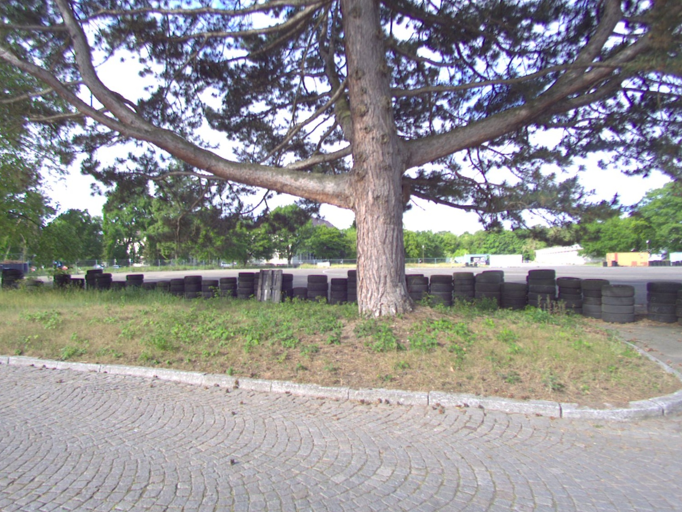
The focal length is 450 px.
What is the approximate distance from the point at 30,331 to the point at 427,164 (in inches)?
327

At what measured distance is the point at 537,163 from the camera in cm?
948

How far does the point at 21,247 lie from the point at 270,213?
8.02 metres

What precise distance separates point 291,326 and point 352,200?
8.42ft

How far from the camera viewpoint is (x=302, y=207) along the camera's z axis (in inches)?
552

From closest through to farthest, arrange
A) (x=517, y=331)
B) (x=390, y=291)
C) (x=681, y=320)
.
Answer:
1. (x=517, y=331)
2. (x=390, y=291)
3. (x=681, y=320)

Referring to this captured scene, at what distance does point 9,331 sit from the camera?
816 cm

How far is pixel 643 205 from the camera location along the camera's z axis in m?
8.45

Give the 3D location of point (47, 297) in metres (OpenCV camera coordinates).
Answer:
(-10.32, 1.42, 14.95)

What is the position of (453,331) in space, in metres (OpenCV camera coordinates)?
(1.69, 1.11, 6.99)

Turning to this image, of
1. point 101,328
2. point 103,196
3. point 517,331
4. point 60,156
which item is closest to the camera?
point 517,331

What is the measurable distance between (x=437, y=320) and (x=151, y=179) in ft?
29.7

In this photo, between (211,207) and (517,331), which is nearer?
(517,331)

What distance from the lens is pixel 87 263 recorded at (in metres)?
16.8

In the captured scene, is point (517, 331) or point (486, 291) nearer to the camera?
point (517, 331)

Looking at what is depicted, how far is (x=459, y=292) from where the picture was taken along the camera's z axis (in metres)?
13.3

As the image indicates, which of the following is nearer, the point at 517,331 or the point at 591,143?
the point at 517,331

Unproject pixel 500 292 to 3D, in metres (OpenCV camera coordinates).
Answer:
(4.51, 1.01, 13.17)

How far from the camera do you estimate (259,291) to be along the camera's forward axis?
574 inches

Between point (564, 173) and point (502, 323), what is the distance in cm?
329

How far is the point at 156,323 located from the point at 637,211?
9127mm

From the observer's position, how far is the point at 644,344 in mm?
8058

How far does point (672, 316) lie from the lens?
10464 mm
